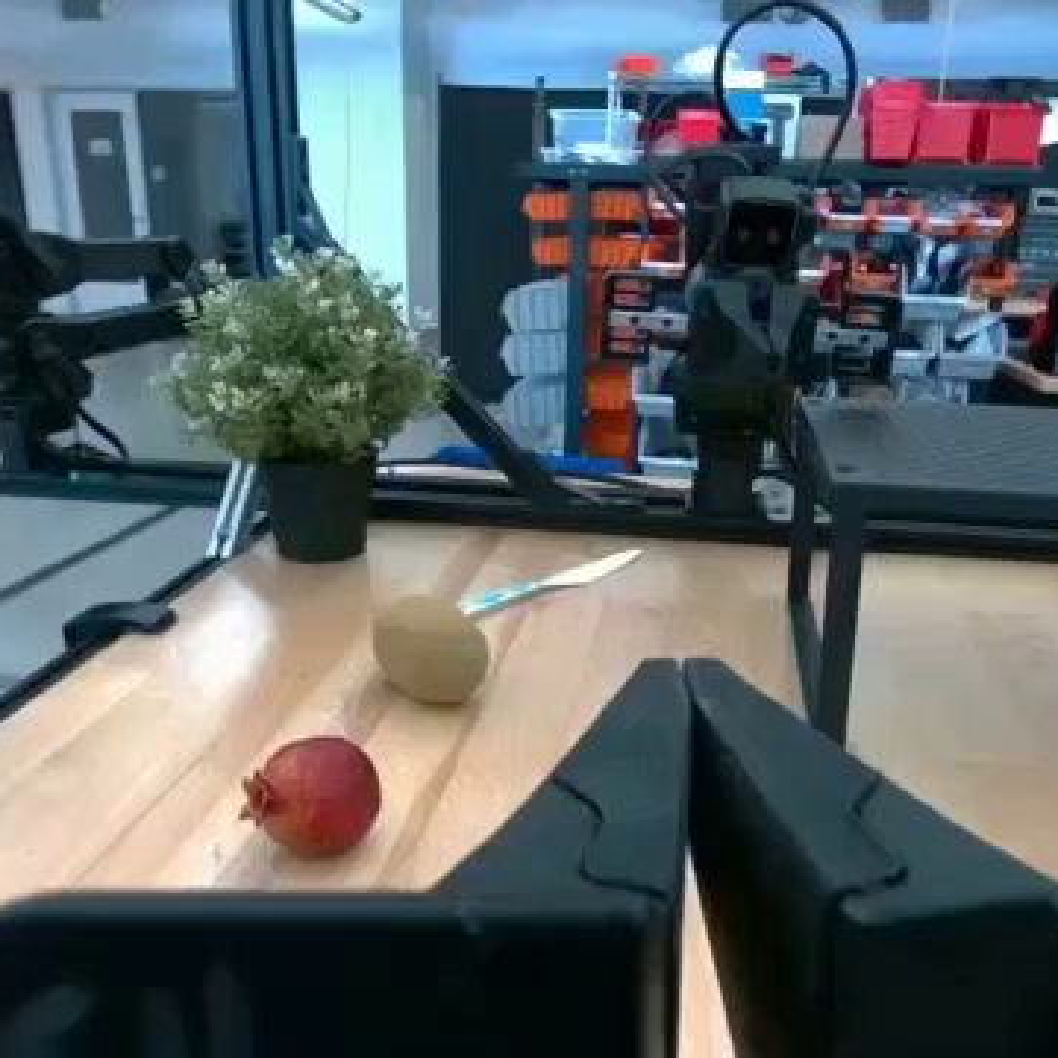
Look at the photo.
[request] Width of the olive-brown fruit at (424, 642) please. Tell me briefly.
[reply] For the olive-brown fruit at (424, 642), the width is 6.3 cm.
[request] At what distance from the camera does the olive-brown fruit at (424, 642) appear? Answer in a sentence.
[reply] The photo places the olive-brown fruit at (424, 642) at a depth of 48.6 cm.
